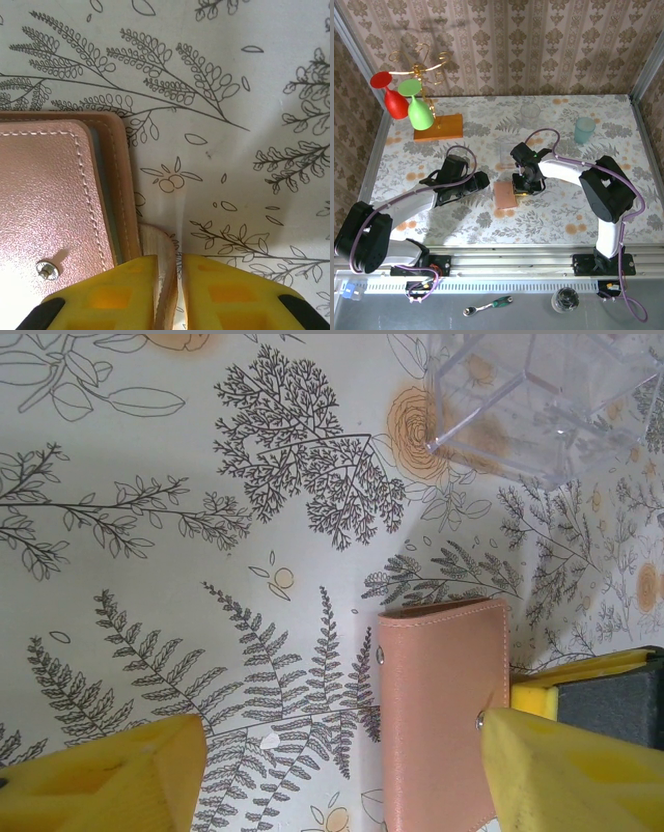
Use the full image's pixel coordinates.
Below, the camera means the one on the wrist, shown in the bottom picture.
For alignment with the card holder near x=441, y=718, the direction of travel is right.
